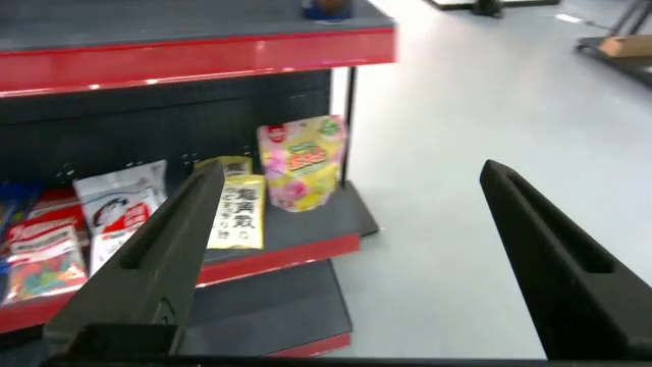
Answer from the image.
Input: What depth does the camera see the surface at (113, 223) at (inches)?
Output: 25.5 inches
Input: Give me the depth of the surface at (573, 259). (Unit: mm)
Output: 82 millimeters
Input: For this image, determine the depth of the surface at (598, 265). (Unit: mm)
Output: 81 millimeters
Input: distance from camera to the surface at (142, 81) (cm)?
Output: 34.7 centimeters
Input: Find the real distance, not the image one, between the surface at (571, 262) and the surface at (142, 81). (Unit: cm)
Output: 38.7 centimeters
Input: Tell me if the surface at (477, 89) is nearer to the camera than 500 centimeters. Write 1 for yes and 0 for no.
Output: 1
